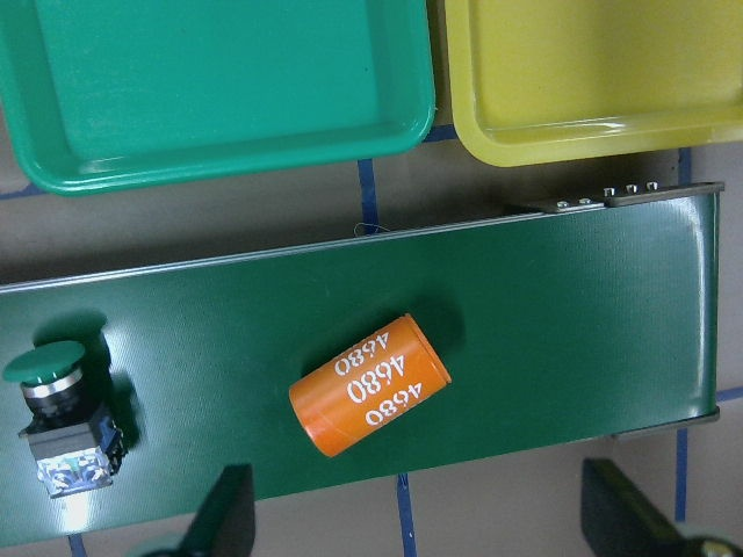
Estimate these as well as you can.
Give me the fingertip distance to the green button near <48, 362>.
A. 12.0 inches
B. 8.4 inches
-> B. 8.4 inches
